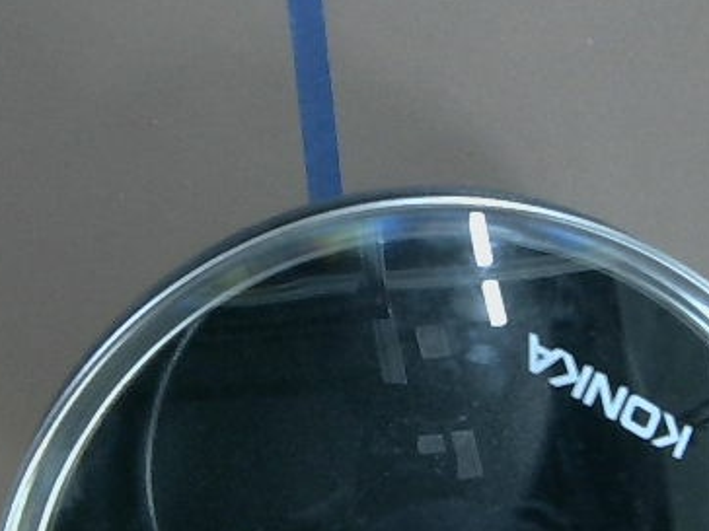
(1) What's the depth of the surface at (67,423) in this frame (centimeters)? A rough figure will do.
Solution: around 21 centimeters
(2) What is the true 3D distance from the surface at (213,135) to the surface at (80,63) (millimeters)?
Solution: around 41 millimeters
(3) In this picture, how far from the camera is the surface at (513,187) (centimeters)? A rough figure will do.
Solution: around 26 centimeters
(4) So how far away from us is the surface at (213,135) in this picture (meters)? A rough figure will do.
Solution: around 0.26 meters
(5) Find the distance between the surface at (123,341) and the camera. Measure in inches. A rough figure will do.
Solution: around 8 inches
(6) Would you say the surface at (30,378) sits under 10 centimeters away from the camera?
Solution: no
